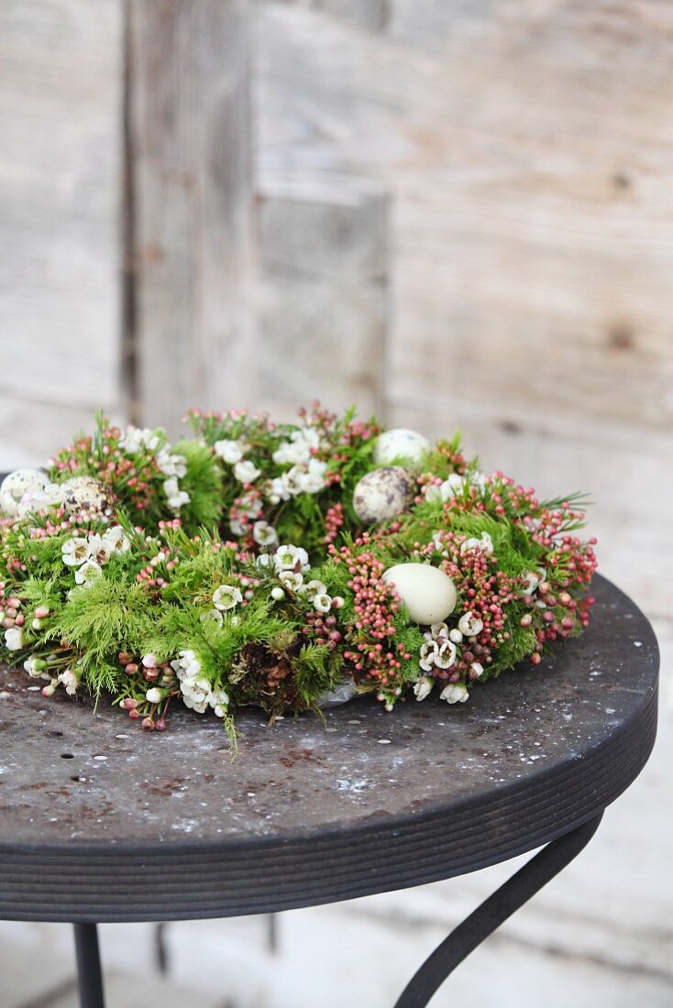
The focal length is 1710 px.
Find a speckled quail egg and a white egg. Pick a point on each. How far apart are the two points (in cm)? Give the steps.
Speckled quail egg: at (383, 494), depth ≈ 82.5 cm
White egg: at (423, 591), depth ≈ 72.4 cm
Offset in the image plane ≈ 4.4 cm
Depth offset = 82.5 − 72.4 = 10.1 cm
Distance = √(offset in the image plane² + depth offset²) = √(4.4² + 10.1²) = 11.0 cm
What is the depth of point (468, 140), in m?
1.18
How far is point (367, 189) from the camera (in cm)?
122.7
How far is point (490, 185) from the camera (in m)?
1.18
